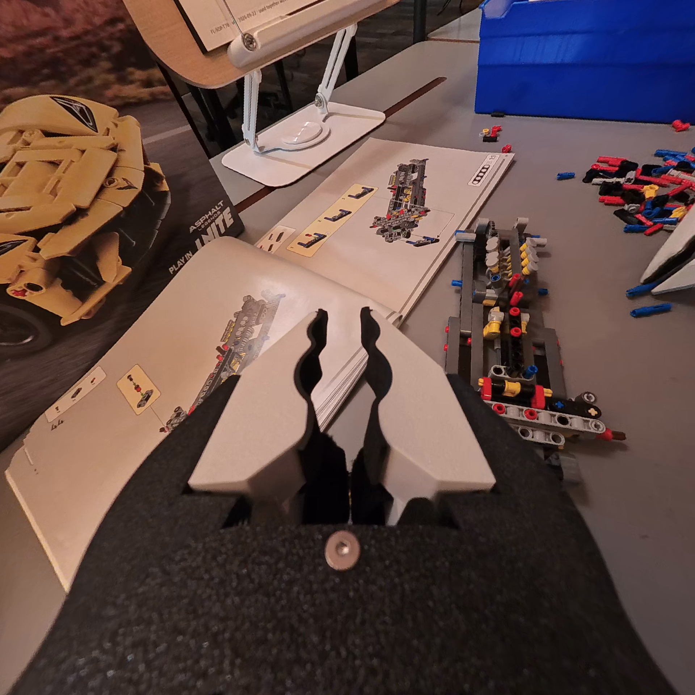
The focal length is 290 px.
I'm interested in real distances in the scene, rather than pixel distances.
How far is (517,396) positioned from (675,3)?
39.3cm

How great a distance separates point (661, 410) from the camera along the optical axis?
0.572 ft

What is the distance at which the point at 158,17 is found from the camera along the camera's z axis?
0.785 ft

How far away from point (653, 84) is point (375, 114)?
323 mm

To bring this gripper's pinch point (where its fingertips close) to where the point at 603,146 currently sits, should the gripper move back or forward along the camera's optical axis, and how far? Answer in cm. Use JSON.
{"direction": "forward", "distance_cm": 16.7}

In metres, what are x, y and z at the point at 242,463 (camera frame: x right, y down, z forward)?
(-0.024, 0.027, 0.068)

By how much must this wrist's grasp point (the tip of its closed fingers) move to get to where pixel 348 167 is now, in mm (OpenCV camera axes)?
(2, -220, 225)

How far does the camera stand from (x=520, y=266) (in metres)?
0.210

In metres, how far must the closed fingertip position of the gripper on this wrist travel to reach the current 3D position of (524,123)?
0.415

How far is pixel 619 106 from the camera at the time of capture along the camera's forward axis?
1.079 ft

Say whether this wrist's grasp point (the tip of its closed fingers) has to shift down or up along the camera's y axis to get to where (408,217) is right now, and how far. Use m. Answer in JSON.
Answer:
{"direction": "up", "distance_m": 0.121}

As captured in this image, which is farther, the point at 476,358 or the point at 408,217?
the point at 408,217

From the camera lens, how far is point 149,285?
0.277 m

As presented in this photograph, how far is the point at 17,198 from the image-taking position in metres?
0.190

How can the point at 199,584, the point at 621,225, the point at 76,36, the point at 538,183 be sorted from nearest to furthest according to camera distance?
the point at 199,584
the point at 76,36
the point at 621,225
the point at 538,183

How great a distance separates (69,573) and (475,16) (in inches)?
41.91

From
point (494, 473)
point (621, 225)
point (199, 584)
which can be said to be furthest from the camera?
point (621, 225)

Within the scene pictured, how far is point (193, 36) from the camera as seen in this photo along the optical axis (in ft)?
0.834

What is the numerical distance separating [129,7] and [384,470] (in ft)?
1.253

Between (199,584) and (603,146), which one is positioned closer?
(199,584)

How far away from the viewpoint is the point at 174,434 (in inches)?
2.96

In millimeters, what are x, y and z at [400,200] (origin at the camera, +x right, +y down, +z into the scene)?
(59, -163, 323)

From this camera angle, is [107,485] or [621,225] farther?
[621,225]

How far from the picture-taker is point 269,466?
2.63 inches

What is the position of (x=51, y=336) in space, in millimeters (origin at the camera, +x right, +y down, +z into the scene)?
(-233, -8, 230)

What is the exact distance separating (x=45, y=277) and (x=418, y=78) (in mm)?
610

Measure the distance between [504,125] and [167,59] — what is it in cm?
38.0
